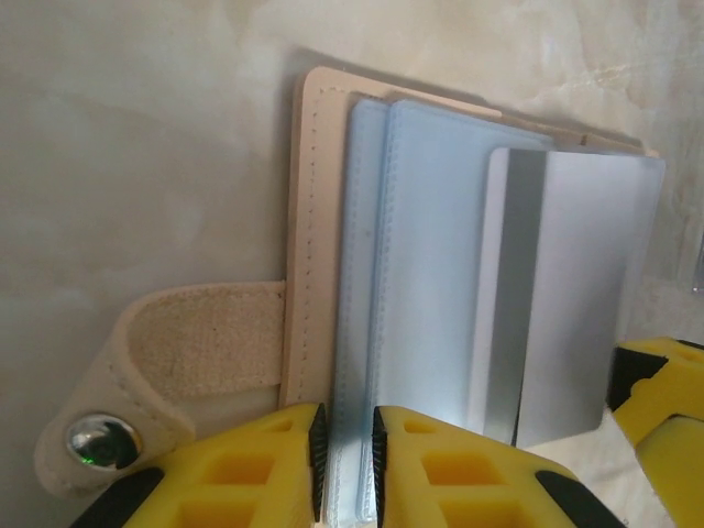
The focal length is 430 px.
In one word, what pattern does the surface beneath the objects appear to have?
Marbled

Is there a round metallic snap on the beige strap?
Yes, there is.

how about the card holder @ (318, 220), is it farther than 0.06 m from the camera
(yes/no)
Yes.

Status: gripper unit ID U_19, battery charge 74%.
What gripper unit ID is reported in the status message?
The reported gripper unit ID is U_19.

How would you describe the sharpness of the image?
Slightly soft and grainy

